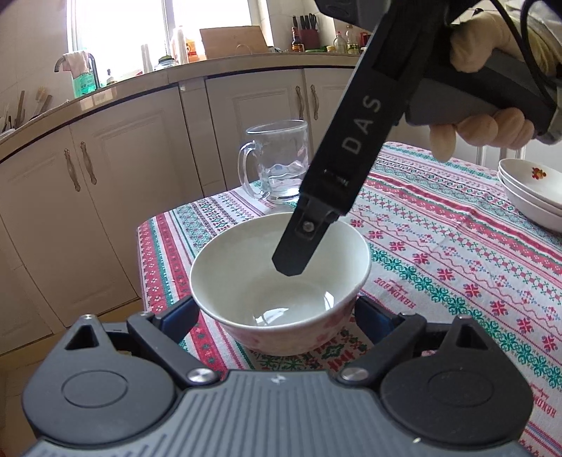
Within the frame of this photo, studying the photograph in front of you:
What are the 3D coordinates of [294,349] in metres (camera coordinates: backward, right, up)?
(-0.125, 0.008, -0.057)

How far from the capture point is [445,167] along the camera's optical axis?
1.262 ft

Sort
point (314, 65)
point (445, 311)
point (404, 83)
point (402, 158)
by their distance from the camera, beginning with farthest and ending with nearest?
1. point (314, 65)
2. point (402, 158)
3. point (445, 311)
4. point (404, 83)

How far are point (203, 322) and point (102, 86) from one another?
122.1 centimetres

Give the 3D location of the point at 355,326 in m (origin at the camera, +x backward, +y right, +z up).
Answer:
(-0.161, 0.051, -0.060)

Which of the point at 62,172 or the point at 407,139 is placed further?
the point at 407,139

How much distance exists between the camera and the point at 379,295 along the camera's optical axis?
181 mm

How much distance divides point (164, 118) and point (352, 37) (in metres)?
1.12

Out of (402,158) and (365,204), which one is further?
(402,158)

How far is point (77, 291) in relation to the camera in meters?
0.74

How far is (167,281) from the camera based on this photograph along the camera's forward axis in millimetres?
232

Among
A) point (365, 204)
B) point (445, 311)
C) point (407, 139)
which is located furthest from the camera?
point (407, 139)

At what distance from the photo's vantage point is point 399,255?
21.5 centimetres

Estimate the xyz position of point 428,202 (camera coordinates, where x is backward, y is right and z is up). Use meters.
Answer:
(-0.288, 0.188, 0.043)

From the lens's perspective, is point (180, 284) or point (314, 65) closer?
point (180, 284)

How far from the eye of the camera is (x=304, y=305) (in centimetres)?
17.2

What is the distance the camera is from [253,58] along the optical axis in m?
0.71

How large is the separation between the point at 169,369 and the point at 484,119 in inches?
6.21

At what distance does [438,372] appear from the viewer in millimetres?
53

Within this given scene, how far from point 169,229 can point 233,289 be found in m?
0.19

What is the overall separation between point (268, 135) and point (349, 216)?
130 millimetres

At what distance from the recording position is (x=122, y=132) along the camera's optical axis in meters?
0.65
